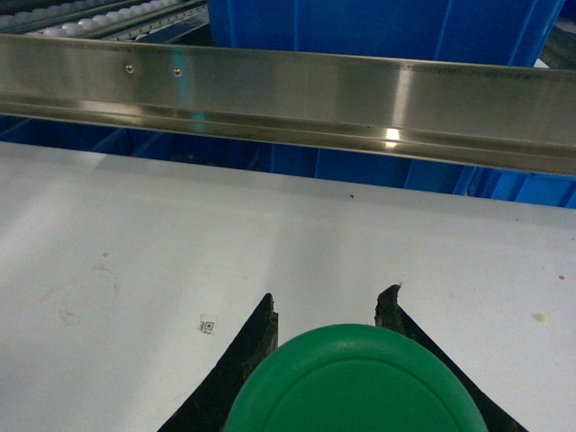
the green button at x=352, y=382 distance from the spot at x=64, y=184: 54 centimeters.
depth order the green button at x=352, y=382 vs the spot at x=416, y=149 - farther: The spot at x=416, y=149.
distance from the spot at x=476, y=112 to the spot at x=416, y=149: 7 centimeters.
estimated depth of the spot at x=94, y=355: 33 centimeters.
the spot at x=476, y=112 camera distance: 33 centimeters.
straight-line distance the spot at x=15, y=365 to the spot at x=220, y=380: 36 centimeters.
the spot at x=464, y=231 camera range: 41 centimeters.
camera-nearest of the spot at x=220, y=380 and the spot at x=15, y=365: The spot at x=220, y=380.
